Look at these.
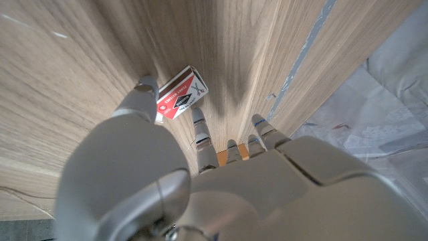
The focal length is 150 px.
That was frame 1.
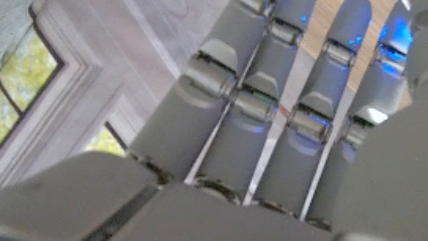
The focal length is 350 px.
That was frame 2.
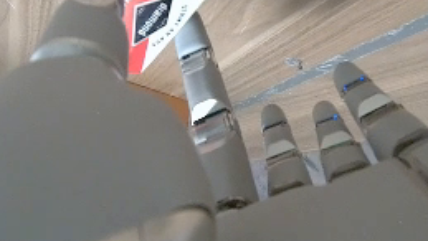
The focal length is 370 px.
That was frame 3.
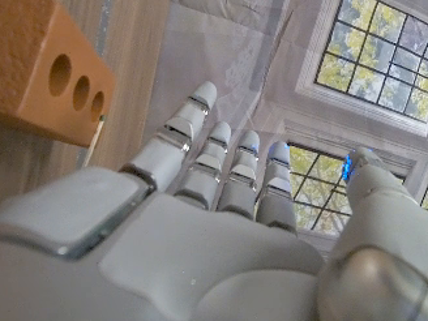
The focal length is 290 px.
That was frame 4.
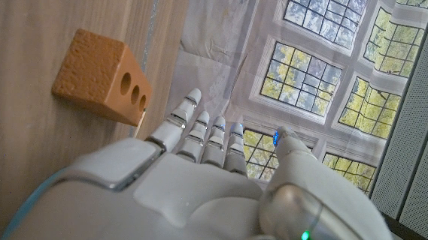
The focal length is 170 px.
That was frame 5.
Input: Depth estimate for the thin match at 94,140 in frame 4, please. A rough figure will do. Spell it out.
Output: Twenty-two centimetres
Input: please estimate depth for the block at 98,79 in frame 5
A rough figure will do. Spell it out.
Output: Fourteen centimetres
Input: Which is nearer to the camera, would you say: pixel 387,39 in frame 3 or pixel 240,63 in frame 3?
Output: Pixel 387,39 in frame 3
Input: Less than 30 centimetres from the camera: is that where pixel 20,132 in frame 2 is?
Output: No
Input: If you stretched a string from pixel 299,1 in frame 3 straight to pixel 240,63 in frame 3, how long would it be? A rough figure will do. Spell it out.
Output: Eleven centimetres
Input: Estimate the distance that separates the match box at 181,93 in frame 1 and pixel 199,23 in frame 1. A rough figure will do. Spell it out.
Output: Six centimetres
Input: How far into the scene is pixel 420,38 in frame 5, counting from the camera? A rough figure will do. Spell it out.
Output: Fifty-nine centimetres
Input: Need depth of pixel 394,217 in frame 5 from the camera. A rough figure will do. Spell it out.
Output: One hundred five centimetres
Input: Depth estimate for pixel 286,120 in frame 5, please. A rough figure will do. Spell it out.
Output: Fifty-seven centimetres
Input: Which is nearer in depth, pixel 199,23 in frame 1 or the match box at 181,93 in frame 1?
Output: Pixel 199,23 in frame 1
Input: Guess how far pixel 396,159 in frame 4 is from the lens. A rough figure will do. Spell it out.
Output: Fifty-six centimetres
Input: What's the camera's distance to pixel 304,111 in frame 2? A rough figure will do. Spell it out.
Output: Thirteen centimetres
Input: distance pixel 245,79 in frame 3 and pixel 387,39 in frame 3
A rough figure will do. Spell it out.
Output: Fifteen centimetres
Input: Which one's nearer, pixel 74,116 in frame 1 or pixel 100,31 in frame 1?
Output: Pixel 100,31 in frame 1
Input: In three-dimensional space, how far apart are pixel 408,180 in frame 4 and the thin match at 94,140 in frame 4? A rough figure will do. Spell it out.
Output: Sixty-two centimetres
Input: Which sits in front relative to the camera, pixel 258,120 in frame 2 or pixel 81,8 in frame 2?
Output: Pixel 258,120 in frame 2
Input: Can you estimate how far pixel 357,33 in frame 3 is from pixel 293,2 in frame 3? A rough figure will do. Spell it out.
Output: Six centimetres
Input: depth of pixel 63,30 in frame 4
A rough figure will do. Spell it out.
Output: Fifteen centimetres
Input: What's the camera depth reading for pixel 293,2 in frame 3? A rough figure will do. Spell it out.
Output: Twenty-four centimetres
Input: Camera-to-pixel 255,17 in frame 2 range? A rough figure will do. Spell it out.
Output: Twelve centimetres
